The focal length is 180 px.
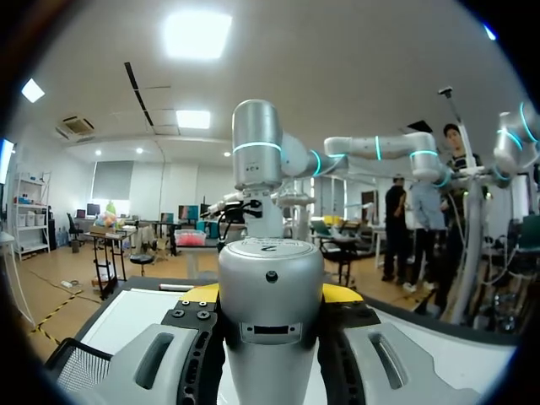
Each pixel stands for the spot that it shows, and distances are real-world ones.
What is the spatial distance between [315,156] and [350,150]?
0.608 ft

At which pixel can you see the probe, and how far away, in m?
(270, 288), 0.066 m

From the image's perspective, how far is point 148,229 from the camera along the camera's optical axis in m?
2.79

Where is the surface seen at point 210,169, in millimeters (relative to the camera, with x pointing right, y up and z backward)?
(-1660, 1028, -4379)

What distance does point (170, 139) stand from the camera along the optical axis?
10.196 feet

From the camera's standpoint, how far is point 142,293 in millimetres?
332

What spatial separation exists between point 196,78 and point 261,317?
2.51 meters

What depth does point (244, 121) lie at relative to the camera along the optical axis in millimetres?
324

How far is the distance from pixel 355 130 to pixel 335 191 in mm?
2088

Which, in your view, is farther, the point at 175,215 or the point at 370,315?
the point at 175,215

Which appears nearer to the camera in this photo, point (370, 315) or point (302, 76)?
point (370, 315)

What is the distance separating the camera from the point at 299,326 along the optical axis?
67 mm

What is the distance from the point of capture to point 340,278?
6.799 feet

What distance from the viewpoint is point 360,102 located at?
2.10 meters

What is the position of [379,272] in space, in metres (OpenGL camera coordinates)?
(1.898, -1.165, -2.683)

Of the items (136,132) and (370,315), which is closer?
(370,315)

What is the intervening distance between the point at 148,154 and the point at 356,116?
4757 mm

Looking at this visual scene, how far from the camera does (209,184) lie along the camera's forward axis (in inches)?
170.97
